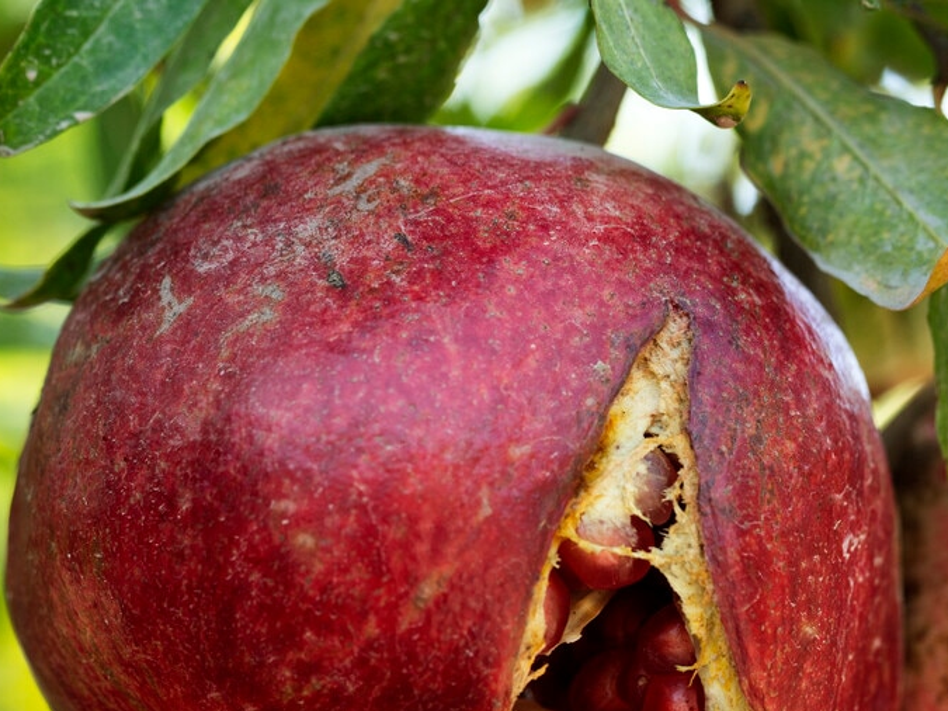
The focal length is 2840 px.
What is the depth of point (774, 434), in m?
0.298
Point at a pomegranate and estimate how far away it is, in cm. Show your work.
Location: (455, 547)
Edges: (28, 453), (898, 648)
Size in pixels = √((898 − 28)² + (648 − 453)²) = 892 px
True size ≈ 9.3 cm
Depth = focal length × true size / size in pixels = 2840 × 9.3 / 892 = 29.6 cm
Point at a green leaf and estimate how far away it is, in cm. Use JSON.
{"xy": [867, 176], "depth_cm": 31.7}
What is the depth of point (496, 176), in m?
0.306
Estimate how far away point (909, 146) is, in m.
0.318
